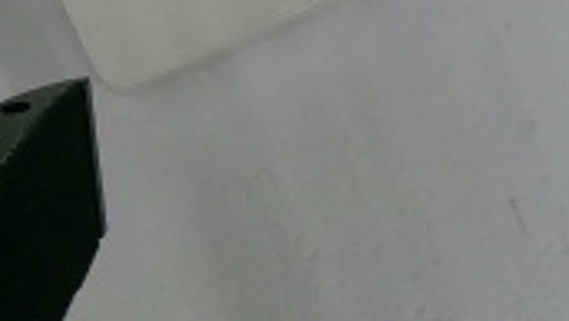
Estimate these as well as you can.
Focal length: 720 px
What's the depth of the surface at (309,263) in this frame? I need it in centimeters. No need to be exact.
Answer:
23 centimeters.
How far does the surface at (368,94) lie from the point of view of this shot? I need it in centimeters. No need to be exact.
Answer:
23 centimeters.
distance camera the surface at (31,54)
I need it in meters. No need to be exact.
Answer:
0.21 meters.
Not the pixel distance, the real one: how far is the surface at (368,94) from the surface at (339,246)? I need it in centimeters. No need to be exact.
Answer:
5 centimeters.
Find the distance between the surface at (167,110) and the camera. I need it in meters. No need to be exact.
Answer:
0.22 meters.
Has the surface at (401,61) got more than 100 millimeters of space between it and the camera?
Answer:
Yes.
